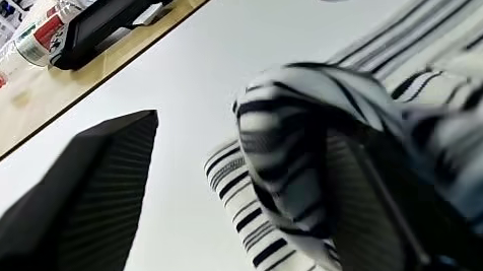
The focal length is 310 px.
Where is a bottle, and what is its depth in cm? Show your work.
Pixel: (26, 51)
Edges: (14, 37), (36, 66)
Size in the image = √((36 - 14)² + (66 - 37)²) = 36 px
Real size ≈ 5.9 cm
Depth = focal length × real size / size in the image = 310 × 5.9 / 36 = 50.8 cm
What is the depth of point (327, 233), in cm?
8.6
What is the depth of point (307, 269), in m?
0.12
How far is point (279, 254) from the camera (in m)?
0.12
